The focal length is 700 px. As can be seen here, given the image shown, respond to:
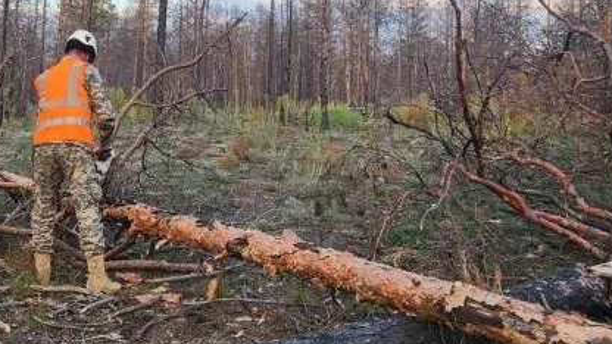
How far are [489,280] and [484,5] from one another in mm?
2654

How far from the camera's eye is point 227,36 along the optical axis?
20.7 feet

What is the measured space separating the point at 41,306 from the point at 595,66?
676 cm

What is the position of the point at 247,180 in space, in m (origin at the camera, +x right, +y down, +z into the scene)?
(-0.86, 0.11, 10.07)

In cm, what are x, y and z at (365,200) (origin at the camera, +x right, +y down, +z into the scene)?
(71, 35, 898)

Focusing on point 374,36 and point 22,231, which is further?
point 374,36

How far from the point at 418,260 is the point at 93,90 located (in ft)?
10.6

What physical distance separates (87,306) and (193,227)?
3.43 ft

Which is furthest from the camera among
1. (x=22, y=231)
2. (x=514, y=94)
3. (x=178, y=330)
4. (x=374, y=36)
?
(x=374, y=36)

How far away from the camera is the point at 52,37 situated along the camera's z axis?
49.6m

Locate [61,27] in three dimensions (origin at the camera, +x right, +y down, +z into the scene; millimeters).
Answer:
(-9634, -5677, 26449)

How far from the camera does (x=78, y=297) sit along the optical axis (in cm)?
555

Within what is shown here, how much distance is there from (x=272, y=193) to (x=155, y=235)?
127 inches

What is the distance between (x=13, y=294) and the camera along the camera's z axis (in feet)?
18.1

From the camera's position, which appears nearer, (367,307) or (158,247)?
(367,307)

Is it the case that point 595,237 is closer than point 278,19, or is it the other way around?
point 595,237

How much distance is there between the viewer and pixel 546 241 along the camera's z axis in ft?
25.1

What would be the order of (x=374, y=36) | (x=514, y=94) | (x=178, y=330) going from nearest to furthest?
(x=178, y=330), (x=514, y=94), (x=374, y=36)

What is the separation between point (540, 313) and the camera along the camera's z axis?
381cm

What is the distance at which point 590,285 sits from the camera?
5046 mm

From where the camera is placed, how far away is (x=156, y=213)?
611 cm

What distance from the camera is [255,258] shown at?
5.28 m

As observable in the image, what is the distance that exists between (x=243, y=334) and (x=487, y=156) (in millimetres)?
4173
